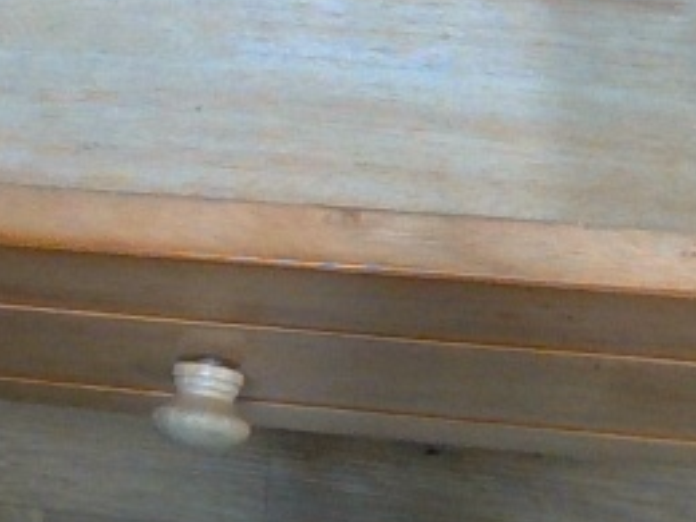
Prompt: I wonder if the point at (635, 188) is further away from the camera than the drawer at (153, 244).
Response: Yes.

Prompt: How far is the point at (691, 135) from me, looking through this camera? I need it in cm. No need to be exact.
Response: 33

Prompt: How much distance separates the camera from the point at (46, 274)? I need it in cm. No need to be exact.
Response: 22

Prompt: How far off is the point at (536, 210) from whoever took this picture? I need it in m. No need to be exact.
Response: 0.32

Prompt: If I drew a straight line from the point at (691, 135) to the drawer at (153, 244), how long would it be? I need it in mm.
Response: 192

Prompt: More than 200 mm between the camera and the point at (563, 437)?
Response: Yes.

